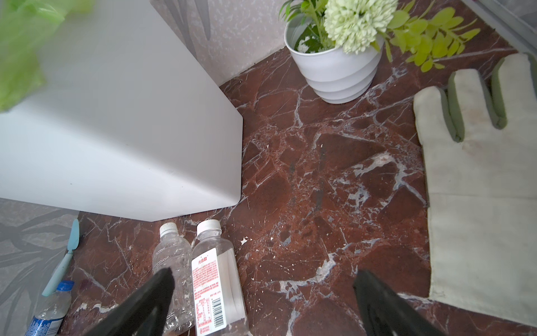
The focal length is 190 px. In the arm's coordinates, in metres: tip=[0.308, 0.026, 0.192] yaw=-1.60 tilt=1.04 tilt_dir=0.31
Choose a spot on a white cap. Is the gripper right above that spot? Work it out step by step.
White cap: at (211, 224)
Going straight down, the gripper lands at: (331, 275)
Offset right in the picture ≈ -0.174 m
Offset up in the picture ≈ 0.071 m
Picture right, in the arm's axes = (cos(yaw), sin(yaw)) = (cos(-1.60), sin(-1.60)) = (-0.029, -1.000)
Picture up, in the arm's axes = (-sin(yaw), cos(yaw)) = (1.000, -0.029)
Move = offset right × picture right + offset up × picture up = -0.174 × (-0.029, -1.000) + 0.071 × (1.000, -0.029) = (0.076, 0.172) m
Target = tip + move = (0.308, 0.026) + (0.076, 0.172) = (0.384, 0.198) m
Length of the move = √(0.076² + 0.172²) = 0.188 m
Lined up (within 0.02 m)? 0.188 ≥ 0.02, so no
